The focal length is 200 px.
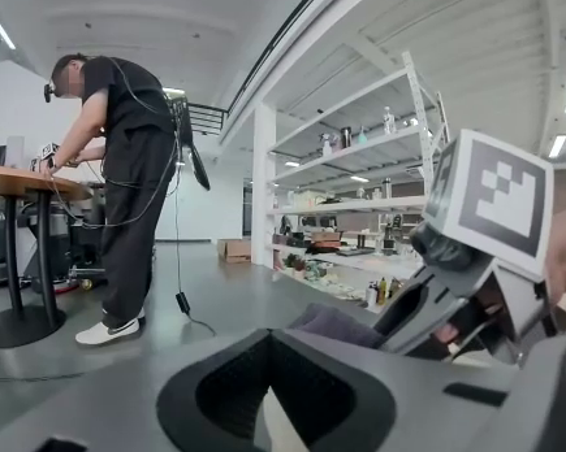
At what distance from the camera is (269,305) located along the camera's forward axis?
51.48 inches

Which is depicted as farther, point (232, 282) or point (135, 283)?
point (232, 282)

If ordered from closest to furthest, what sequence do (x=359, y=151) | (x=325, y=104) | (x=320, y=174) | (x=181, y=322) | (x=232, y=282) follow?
1. (x=181, y=322)
2. (x=359, y=151)
3. (x=232, y=282)
4. (x=320, y=174)
5. (x=325, y=104)

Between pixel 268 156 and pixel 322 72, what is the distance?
1.357 metres

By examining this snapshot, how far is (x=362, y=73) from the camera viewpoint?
7.068 ft

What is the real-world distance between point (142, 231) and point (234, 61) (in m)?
6.324

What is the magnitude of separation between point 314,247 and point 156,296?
1407mm

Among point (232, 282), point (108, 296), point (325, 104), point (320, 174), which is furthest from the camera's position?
point (325, 104)

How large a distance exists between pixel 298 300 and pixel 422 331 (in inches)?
55.64

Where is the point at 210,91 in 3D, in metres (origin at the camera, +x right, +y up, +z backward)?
(-2.482, 4.793, -5.886)

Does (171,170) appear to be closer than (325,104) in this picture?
Yes

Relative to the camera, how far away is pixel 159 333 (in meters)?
0.804

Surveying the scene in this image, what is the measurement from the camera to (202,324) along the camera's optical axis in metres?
0.971

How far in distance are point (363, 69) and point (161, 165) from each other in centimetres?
271.2

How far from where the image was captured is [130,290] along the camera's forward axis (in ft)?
2.228

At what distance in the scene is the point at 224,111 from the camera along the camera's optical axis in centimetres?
452.1

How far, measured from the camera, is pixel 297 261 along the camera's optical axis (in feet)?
8.321

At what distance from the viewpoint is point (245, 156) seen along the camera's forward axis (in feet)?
16.789

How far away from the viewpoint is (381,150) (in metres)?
1.360

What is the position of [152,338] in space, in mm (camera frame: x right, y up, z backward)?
(-620, -546, -748)

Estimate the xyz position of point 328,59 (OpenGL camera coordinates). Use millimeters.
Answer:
(585, 2026, -1964)

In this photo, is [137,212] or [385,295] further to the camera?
[385,295]

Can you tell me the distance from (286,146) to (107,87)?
2.010m
